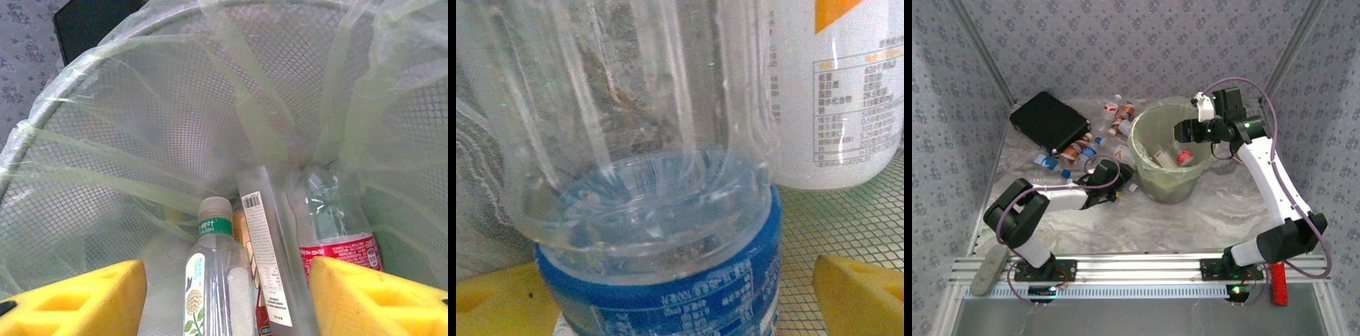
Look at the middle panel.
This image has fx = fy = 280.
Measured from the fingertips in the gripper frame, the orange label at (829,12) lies 42 mm to the right, 79 mm up and 25 mm forward.
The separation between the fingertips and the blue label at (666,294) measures 42 mm.
